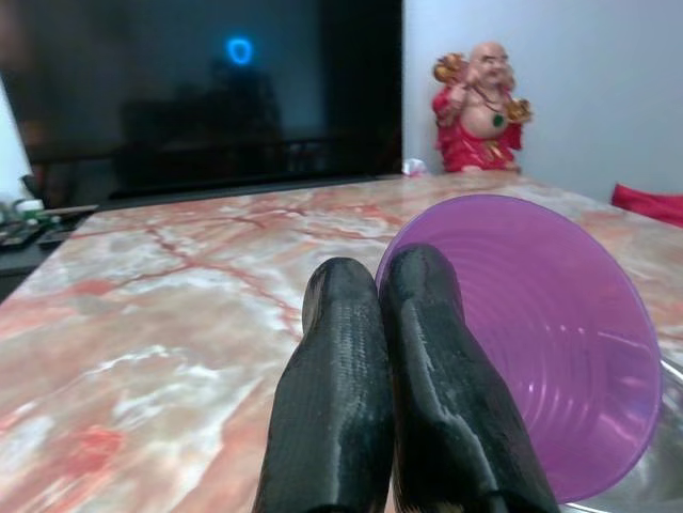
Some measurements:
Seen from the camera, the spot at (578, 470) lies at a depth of 4 in.
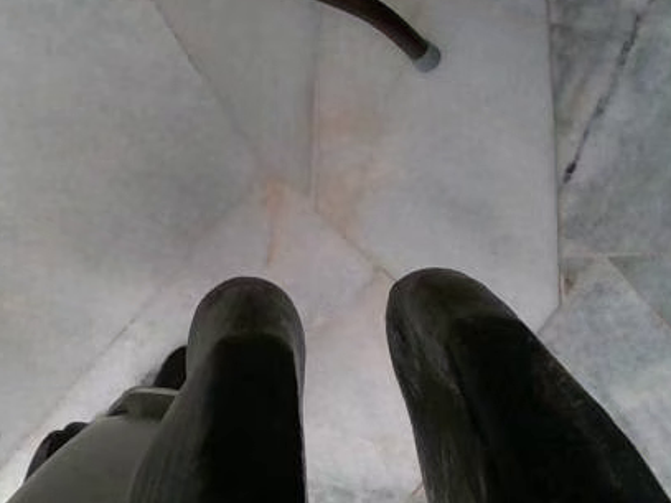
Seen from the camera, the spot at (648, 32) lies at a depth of 30 in.
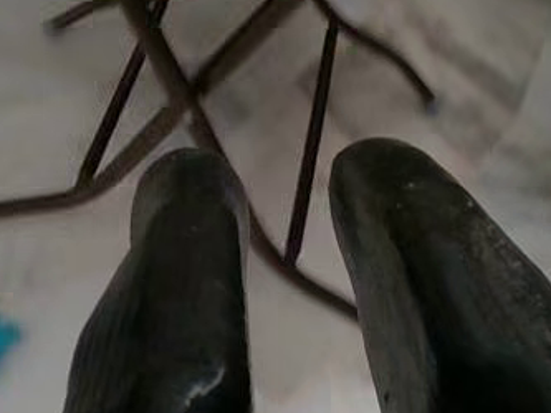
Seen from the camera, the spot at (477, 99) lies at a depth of 45 in.
